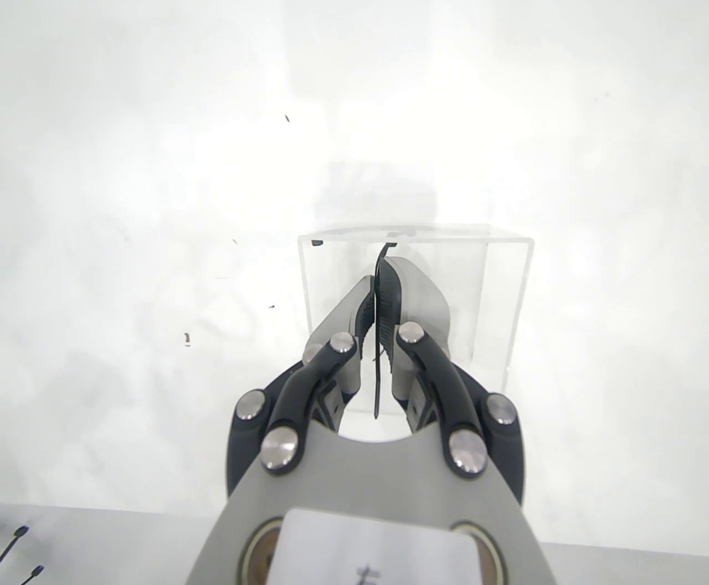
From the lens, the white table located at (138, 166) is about 141 mm away.
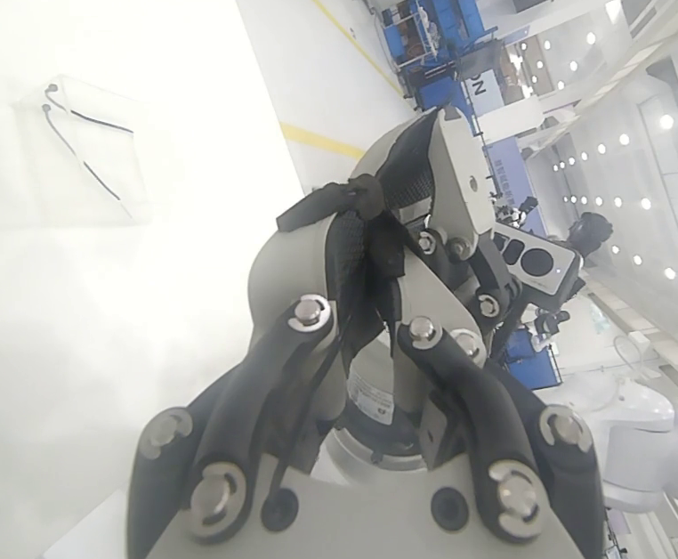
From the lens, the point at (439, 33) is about 5702 mm away.
